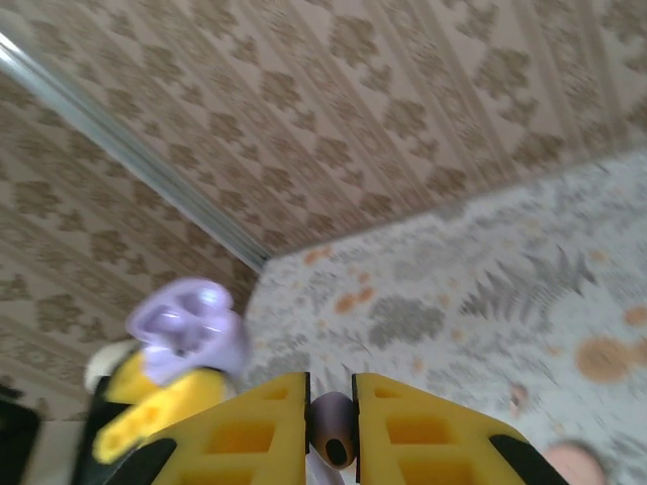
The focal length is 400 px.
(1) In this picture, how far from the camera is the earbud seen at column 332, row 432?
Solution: Around 0.082 m.
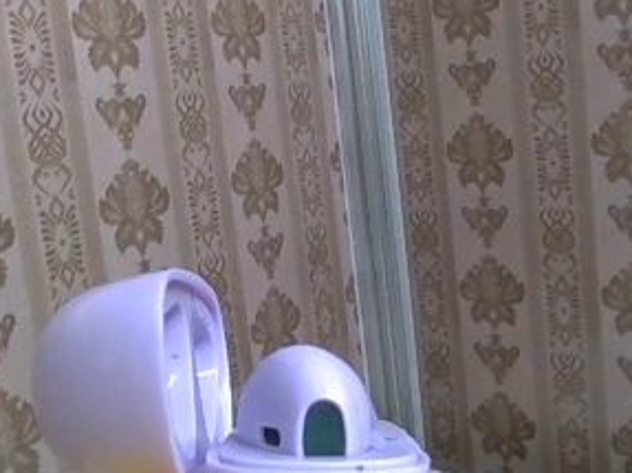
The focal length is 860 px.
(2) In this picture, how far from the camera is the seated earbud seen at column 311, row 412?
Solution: Around 0.073 m.
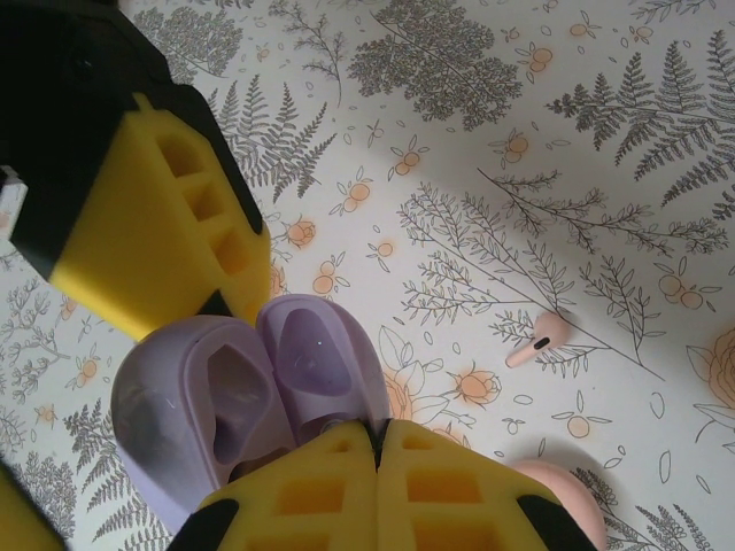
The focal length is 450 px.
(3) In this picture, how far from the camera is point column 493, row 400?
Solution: Around 0.216 m.
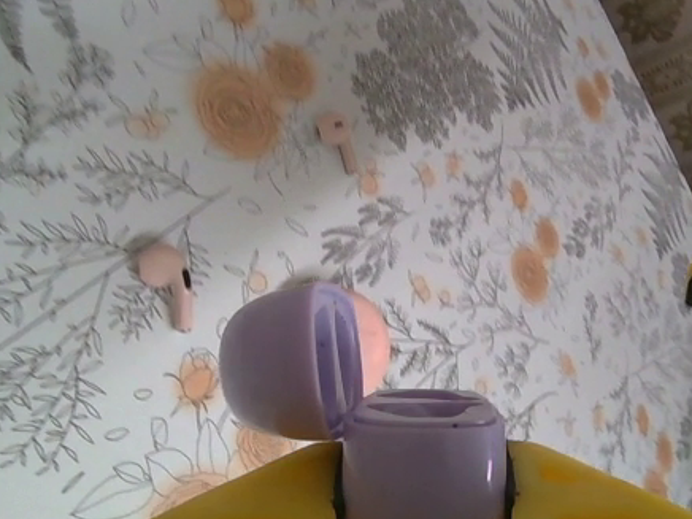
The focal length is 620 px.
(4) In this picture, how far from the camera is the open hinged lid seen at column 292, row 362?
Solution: Around 0.079 m.
